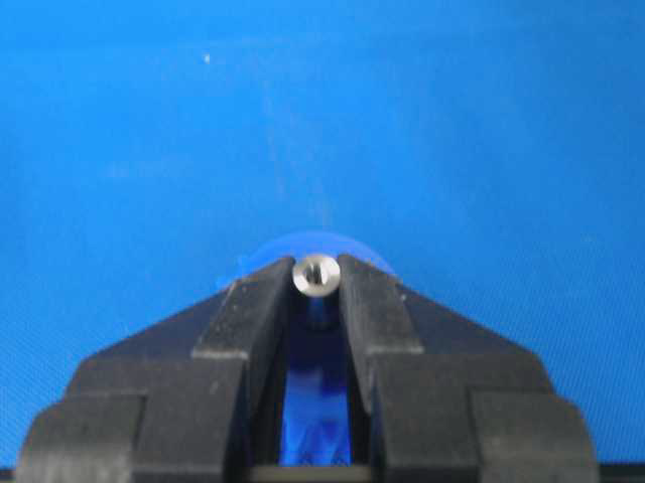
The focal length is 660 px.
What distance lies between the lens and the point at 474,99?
24.1 cm

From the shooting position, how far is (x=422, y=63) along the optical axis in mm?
247

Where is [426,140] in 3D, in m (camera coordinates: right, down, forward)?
(0.038, -0.039, 0.232)

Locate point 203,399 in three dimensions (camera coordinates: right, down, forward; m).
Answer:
(-0.015, 0.020, 0.086)

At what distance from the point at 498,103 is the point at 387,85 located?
0.041 m

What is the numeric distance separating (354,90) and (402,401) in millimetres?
174

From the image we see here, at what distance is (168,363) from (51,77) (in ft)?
0.586

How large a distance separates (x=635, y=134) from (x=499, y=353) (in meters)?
0.176

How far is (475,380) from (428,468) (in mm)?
14

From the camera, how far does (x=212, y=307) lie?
120 mm

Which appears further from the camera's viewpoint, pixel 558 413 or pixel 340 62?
pixel 340 62

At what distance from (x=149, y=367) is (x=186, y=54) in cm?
17.6

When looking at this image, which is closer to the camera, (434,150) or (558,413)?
(558,413)

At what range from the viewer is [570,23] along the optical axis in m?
0.259

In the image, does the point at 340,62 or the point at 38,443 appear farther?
the point at 340,62

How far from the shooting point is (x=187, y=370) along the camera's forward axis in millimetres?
92

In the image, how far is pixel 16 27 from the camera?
9.62 inches

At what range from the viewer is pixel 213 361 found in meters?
0.095

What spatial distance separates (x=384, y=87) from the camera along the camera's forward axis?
241 millimetres

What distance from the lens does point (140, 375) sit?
9.0cm

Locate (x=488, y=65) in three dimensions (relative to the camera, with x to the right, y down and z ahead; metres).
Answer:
(0.064, -0.070, 0.248)
